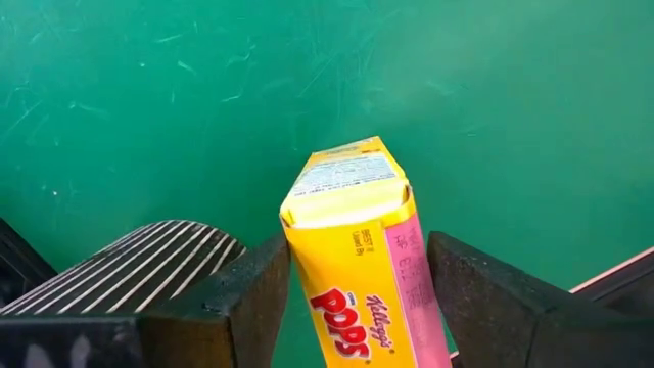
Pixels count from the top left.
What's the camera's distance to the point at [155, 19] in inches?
About 7.7 inches

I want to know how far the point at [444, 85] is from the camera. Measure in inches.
About 8.1 inches

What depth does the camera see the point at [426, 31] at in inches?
About 7.7 inches

